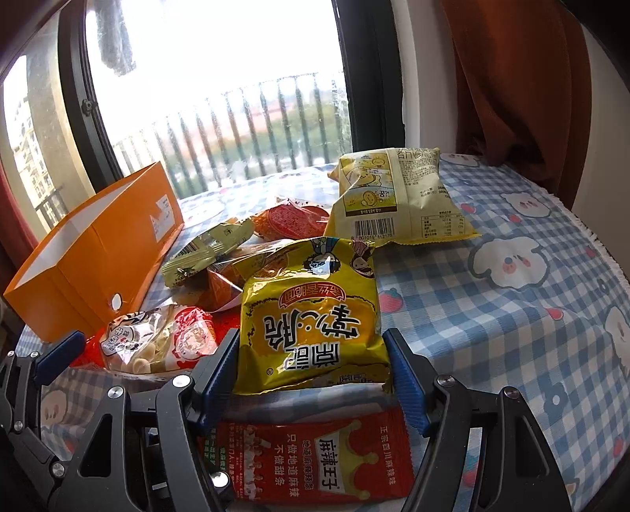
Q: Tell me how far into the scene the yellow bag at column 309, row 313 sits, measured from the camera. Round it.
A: ~11 centimeters
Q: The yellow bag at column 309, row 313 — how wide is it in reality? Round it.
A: ~7 centimeters
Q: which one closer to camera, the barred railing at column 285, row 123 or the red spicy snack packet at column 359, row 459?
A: the red spicy snack packet
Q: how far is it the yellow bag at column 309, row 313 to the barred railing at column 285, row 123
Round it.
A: ~200 centimeters
